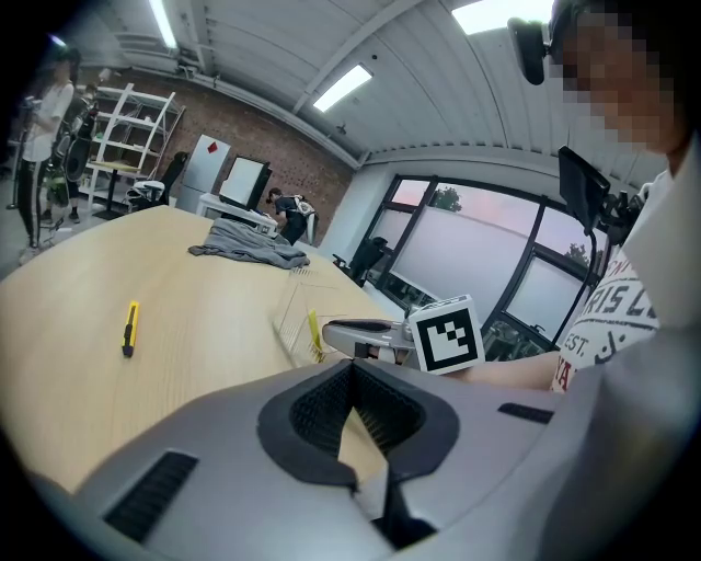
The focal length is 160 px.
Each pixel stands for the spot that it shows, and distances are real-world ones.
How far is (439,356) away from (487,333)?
2.180 metres

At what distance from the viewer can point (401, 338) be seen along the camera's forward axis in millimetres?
183

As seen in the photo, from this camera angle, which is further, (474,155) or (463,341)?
(474,155)

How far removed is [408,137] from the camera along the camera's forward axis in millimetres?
2226

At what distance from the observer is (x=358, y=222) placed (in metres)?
3.339

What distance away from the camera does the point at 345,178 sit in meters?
3.785

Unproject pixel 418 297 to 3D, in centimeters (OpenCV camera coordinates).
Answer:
(103.1, 23.7, 246.1)

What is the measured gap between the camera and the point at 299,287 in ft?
0.814

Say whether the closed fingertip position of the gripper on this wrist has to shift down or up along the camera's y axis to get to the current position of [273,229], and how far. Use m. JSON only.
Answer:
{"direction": "up", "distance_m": 0.642}

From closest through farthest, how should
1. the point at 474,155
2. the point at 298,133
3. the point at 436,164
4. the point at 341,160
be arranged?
the point at 474,155
the point at 436,164
the point at 298,133
the point at 341,160

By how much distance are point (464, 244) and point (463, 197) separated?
81.4 cm

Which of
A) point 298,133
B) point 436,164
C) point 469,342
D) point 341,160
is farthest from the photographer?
point 341,160

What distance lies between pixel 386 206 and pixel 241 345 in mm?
3594

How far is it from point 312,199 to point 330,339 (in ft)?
13.400

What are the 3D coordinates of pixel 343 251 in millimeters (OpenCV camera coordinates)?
(-198, -669, 3538)

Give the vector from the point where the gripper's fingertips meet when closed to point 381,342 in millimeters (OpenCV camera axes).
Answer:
(25, 14, 67)

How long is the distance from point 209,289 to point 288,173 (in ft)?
12.588

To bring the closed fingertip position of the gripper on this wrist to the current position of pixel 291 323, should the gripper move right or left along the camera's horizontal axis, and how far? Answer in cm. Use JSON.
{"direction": "left", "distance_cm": 10.5}

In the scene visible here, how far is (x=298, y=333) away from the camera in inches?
9.41

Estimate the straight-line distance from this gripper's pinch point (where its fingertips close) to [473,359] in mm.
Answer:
107

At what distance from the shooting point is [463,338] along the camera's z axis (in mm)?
129

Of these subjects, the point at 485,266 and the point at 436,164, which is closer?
the point at 485,266

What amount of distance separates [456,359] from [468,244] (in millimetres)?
2500

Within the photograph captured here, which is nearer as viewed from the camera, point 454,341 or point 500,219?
point 454,341

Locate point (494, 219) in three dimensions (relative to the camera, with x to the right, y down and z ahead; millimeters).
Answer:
(1945, -860, 1779)

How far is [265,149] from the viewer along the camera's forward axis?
261.6 centimetres

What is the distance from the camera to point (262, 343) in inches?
10.01
